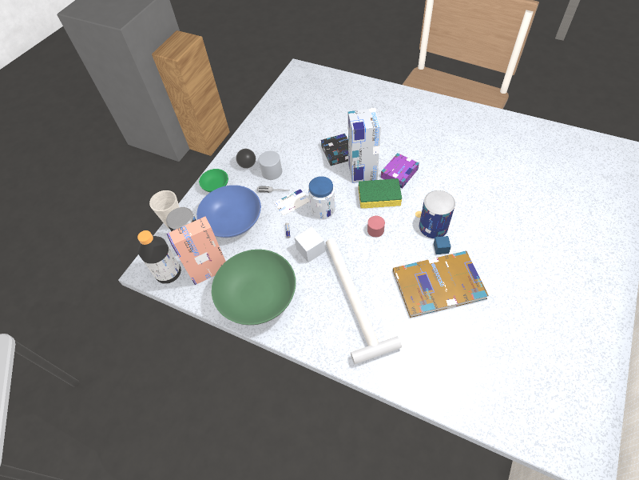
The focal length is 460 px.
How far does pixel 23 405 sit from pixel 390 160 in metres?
1.701

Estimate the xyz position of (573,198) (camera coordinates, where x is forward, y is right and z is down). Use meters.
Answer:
(1.228, 0.672, -0.109)

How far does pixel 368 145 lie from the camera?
3.900ft

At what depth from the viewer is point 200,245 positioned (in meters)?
1.046

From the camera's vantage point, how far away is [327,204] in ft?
3.898

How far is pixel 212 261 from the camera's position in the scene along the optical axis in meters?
1.113

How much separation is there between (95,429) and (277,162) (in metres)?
1.275

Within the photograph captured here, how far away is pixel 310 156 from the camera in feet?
4.499

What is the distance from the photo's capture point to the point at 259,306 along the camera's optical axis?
1101 millimetres

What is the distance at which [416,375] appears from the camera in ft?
3.255

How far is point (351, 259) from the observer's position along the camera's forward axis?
116.4cm

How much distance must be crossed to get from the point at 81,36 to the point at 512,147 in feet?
6.048

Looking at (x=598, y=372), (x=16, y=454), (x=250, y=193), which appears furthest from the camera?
(x=16, y=454)

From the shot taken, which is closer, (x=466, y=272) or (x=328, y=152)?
(x=466, y=272)

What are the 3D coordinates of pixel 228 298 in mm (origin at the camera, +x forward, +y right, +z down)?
(1109, -217, 139)

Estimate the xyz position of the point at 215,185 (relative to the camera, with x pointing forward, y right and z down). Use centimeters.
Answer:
(132.4, -29.8, -15.6)

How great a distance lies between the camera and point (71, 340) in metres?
1.967

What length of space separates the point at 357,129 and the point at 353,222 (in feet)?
0.791

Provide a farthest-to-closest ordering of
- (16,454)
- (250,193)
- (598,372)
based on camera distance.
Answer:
1. (16,454)
2. (250,193)
3. (598,372)

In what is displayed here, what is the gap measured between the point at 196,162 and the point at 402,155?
151.3 centimetres

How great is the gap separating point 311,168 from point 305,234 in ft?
0.896

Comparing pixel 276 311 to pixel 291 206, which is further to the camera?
pixel 291 206

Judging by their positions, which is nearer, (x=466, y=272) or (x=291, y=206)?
(x=466, y=272)
